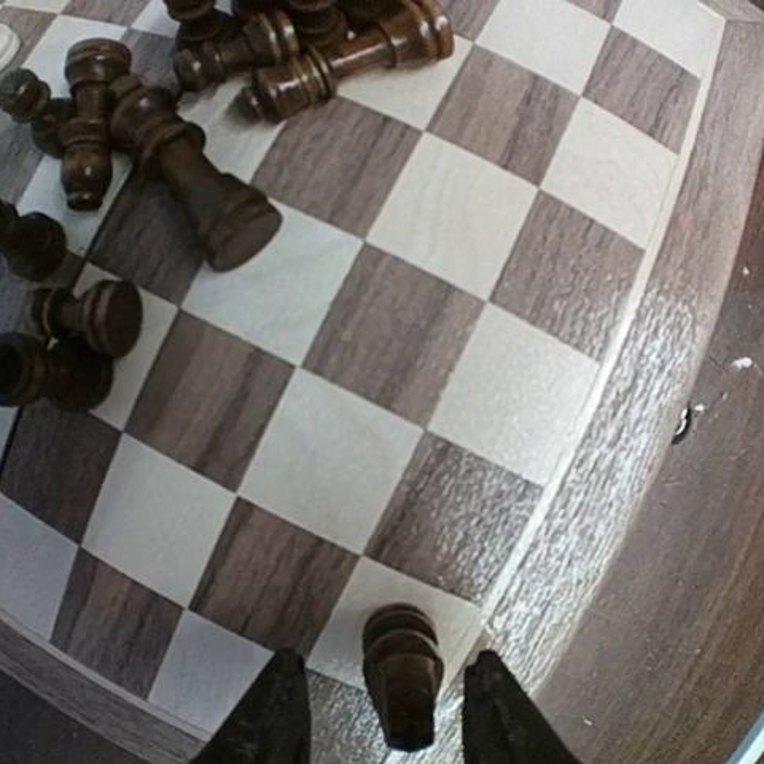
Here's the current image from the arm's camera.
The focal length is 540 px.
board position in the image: (494, 207)
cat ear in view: No
